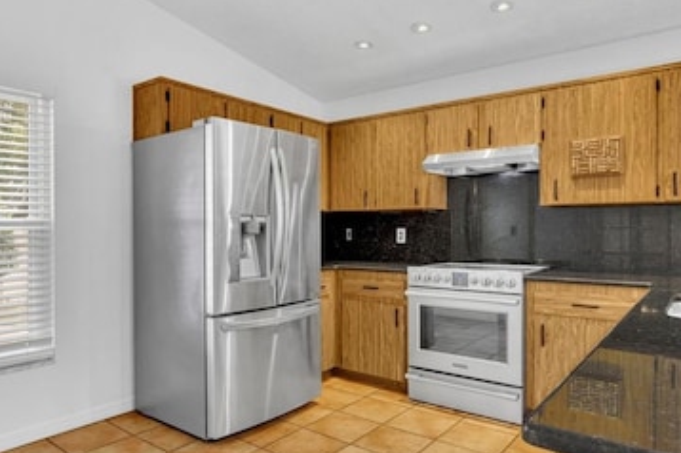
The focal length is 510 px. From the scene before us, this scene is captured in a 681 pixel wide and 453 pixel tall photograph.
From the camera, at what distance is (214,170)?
108 inches

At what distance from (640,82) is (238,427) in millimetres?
3113

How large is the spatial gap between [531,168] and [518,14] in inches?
40.6

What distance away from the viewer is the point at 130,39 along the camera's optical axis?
10.6ft

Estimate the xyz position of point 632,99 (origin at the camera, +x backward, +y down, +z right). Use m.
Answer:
(-3.15, -0.76, 1.75)

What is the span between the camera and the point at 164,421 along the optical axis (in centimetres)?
302

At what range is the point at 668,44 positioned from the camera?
3.26 metres

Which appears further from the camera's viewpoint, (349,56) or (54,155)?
(349,56)

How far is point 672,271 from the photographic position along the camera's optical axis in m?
3.22

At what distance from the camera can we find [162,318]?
3.01 meters

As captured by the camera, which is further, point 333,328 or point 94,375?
point 333,328

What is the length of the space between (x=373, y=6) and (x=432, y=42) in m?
0.59

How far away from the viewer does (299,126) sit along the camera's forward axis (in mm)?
4089

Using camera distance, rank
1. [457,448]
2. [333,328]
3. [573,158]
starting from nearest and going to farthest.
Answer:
[457,448]
[573,158]
[333,328]

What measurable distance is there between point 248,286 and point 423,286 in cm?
127

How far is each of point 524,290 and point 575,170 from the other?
84 centimetres

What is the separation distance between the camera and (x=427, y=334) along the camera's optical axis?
353 centimetres

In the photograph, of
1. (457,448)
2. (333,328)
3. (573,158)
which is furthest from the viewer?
(333,328)

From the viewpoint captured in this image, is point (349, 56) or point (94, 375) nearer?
point (94, 375)

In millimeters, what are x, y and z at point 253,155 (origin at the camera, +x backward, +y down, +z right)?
(-2939, -416, -513)

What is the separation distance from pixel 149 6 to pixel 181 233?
1.62 metres

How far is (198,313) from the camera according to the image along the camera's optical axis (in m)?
2.79

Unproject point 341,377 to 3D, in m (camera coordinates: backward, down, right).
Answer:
(-4.08, 1.22, 0.00)
